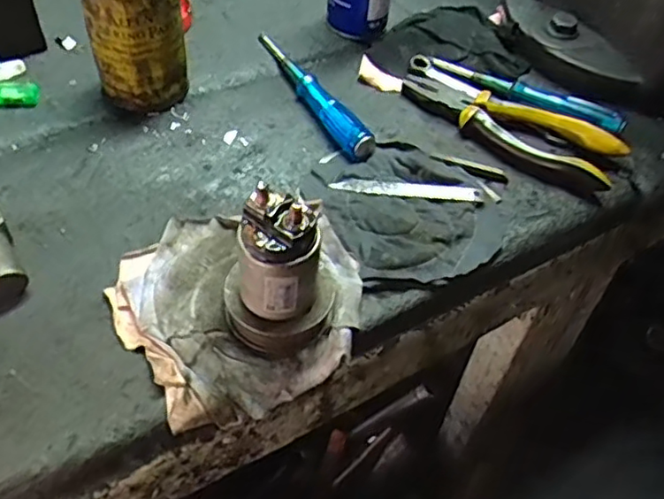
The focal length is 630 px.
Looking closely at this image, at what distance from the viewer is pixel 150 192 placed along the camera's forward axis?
1.648ft

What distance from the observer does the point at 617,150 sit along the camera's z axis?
1.762ft

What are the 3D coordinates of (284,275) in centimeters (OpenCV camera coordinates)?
(-2.8, 1.5, 36.7)

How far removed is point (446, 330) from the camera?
0.491 metres

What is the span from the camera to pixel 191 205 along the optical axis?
0.501 m

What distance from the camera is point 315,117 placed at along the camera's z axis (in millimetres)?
570

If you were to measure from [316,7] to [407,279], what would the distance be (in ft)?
1.226

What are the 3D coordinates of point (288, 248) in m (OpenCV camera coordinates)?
(-0.025, -0.001, 0.356)

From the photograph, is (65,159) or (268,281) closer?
(268,281)

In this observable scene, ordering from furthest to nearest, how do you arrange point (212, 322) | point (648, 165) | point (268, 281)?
1. point (648, 165)
2. point (212, 322)
3. point (268, 281)

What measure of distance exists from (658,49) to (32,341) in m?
0.559

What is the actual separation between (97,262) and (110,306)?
0.143 feet

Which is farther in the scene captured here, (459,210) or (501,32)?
(501,32)

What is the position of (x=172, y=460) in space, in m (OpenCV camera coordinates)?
(-0.102, 0.135, 0.400)

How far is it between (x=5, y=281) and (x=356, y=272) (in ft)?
0.785

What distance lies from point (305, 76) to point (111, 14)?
0.179 meters

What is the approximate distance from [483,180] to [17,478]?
39.5 centimetres

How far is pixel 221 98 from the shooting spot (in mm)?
586

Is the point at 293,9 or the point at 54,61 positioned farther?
the point at 293,9

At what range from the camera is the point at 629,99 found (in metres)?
0.586

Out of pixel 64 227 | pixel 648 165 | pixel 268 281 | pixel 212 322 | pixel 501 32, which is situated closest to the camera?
pixel 268 281

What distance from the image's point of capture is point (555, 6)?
2.103ft

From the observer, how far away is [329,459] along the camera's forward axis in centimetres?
78.5
